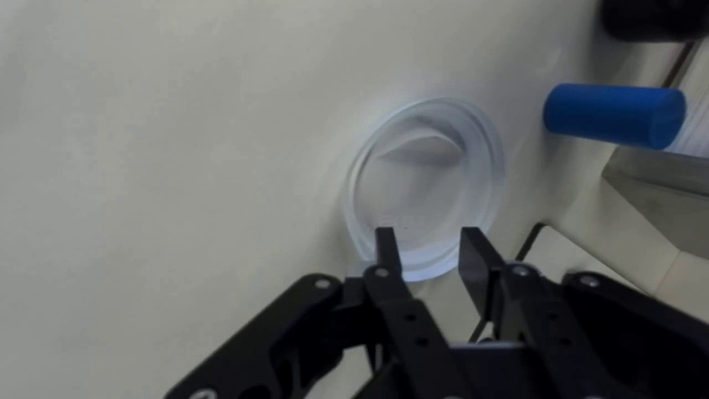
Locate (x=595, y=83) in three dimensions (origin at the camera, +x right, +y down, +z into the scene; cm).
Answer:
(14.9, -7.4, 25.4)

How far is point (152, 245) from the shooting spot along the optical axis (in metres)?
0.17

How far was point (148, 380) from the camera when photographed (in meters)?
0.18

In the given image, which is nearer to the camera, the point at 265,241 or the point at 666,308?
the point at 666,308

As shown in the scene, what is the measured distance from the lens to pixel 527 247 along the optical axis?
0.897 feet

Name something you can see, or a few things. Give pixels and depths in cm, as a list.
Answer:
- blue cylinder [609, 114]: 21.3 cm
- lid [412, 188]: 21.4 cm

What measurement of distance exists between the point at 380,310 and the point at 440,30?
0.15 m

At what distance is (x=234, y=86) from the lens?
0.527 ft

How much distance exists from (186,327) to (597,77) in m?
0.27

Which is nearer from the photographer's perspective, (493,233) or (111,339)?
(111,339)

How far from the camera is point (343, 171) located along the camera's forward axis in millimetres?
194

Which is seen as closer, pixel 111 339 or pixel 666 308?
pixel 666 308

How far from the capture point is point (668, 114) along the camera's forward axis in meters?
0.20

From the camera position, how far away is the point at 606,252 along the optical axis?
12.63 inches

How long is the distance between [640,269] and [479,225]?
0.703ft

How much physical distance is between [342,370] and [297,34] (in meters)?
0.18

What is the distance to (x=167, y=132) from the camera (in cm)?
15.5

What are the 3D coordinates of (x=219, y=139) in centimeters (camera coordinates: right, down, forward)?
(-5.6, -2.5, 16.4)
